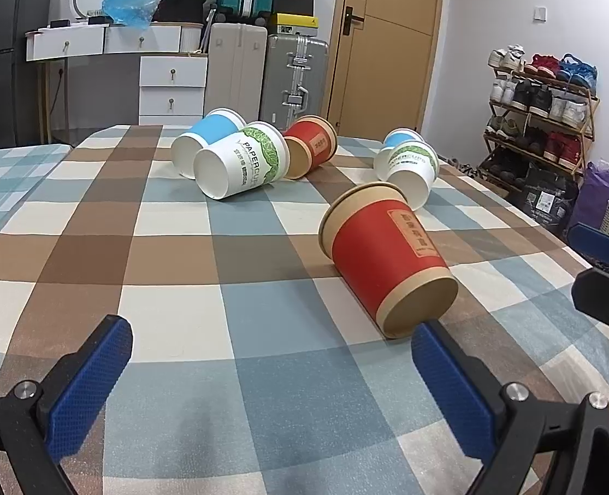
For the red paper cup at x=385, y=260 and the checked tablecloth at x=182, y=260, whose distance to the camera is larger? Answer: the checked tablecloth
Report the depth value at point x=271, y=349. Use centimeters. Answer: 19.0 cm
